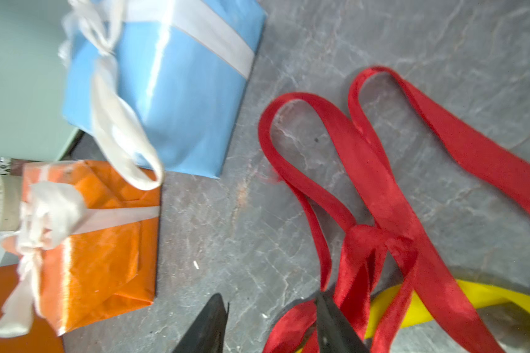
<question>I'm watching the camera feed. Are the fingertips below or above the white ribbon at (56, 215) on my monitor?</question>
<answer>The fingertips appear below the white ribbon at (56, 215) in the photo.</answer>
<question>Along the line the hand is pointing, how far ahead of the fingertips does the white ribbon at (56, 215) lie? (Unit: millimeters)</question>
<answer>52 millimeters.</answer>
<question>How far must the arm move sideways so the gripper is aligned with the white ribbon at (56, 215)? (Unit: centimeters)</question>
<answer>14.5 centimeters to the left, roughly.</answer>
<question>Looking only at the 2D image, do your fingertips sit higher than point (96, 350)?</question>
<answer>Yes.</answer>
